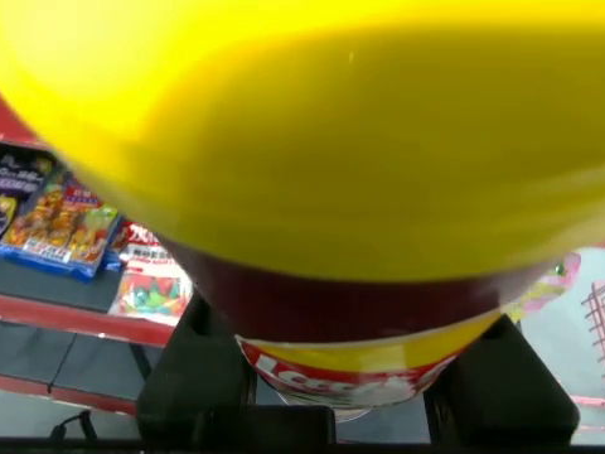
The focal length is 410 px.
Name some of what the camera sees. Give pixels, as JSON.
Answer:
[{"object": "yellow lid", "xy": [337, 126]}]

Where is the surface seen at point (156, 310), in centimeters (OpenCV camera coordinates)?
(-21.8, 12.6, 61.3)

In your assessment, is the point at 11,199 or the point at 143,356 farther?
the point at 143,356

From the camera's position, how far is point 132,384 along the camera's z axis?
0.928 metres

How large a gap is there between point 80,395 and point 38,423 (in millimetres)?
119

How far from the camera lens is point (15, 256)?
2.039 feet

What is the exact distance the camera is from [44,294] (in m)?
0.611

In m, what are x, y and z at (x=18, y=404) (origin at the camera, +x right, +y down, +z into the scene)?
(-0.652, 0.406, 0.936)

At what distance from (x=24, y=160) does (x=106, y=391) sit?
523 millimetres

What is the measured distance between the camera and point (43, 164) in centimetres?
72.2

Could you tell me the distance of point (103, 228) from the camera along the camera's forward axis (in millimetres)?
656

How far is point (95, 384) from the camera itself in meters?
0.920

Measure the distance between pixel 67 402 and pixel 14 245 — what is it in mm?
500

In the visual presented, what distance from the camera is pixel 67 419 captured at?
3.056 ft

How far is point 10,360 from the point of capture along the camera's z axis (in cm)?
92.2

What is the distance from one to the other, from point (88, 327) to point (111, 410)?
0.418m

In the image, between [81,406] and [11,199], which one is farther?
[81,406]
